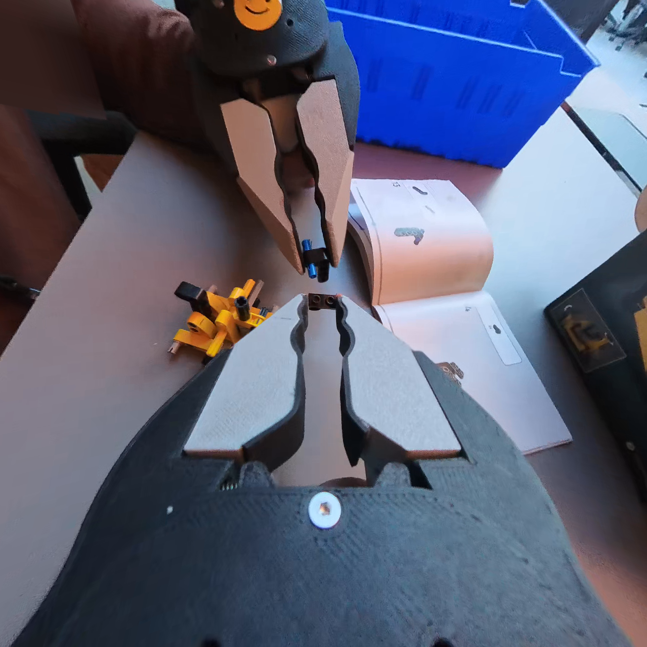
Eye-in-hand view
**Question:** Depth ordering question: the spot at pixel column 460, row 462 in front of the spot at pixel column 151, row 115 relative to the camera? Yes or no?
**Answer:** yes

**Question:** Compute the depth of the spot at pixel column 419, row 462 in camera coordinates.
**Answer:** The camera is separated from the spot at pixel column 419, row 462 by 0.062 metres.

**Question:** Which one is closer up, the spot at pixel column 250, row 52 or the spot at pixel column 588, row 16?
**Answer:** Of the spot at pixel column 250, row 52 and the spot at pixel column 588, row 16, nearest the camera position is the spot at pixel column 250, row 52.

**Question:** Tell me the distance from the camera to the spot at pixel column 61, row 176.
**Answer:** The estimated depth of the spot at pixel column 61, row 176 from the camera is 0.389 metres.

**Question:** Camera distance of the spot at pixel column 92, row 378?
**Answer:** The spot at pixel column 92, row 378 sits 0.163 metres from the camera.

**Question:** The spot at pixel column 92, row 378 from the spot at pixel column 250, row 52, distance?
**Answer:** The straight-line distance between the spot at pixel column 92, row 378 and the spot at pixel column 250, row 52 is 0.207 metres.

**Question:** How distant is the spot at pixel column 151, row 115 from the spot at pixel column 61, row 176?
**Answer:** The distance of the spot at pixel column 61, row 176 from the spot at pixel column 151, row 115 is about 0.244 metres.

